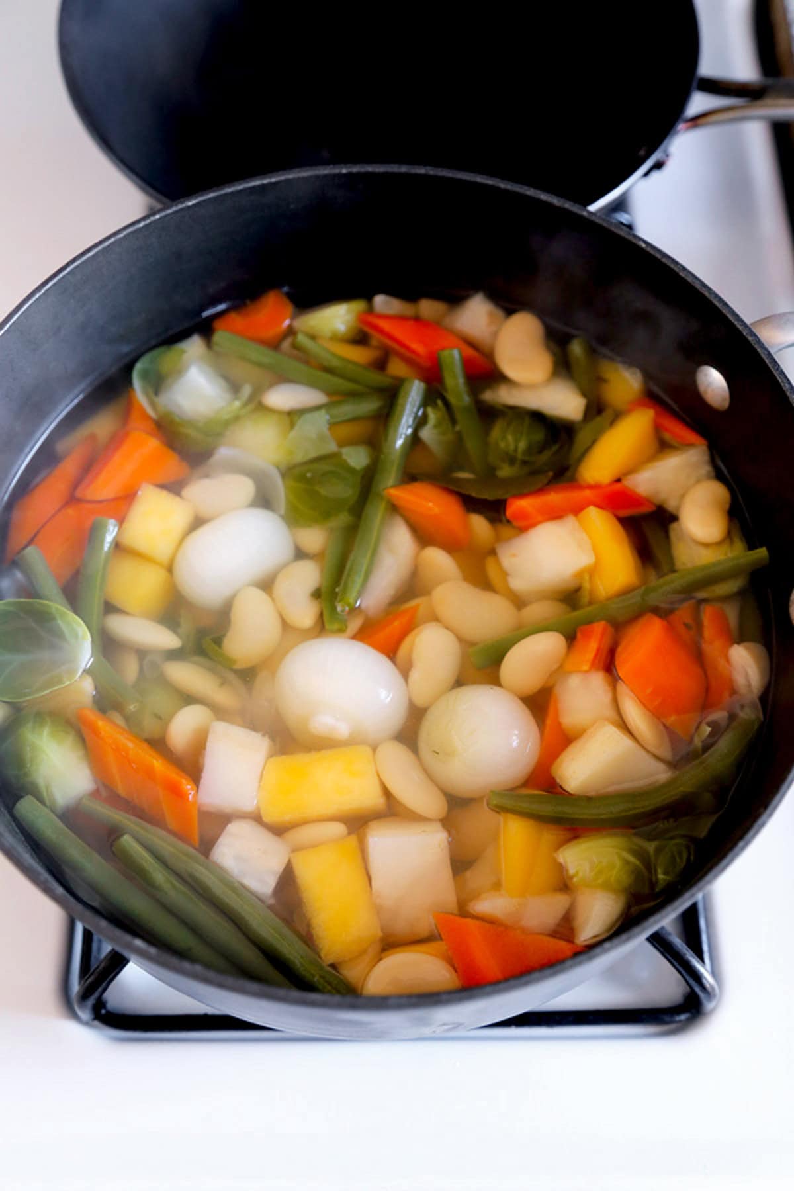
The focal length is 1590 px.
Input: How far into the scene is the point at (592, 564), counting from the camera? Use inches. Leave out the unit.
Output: 22.9
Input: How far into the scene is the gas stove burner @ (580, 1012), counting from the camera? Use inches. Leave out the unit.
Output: 21.1
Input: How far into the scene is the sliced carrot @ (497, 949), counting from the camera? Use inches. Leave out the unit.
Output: 20.3
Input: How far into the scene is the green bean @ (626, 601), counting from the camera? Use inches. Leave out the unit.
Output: 22.5
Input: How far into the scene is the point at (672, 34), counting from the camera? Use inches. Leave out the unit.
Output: 25.8
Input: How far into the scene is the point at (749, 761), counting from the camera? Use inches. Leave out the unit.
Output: 21.6
